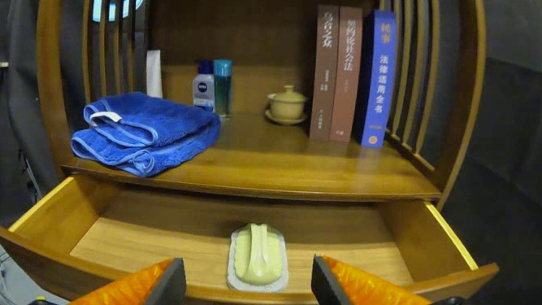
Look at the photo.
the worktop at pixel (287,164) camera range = 36 cm
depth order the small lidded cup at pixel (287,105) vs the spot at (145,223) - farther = The small lidded cup at pixel (287,105)
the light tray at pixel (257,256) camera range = 28 cm
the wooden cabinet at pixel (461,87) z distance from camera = 24 cm
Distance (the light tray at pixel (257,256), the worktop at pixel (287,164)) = 14 cm
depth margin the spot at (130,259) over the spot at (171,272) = 17 cm
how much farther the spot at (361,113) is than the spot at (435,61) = 13 cm
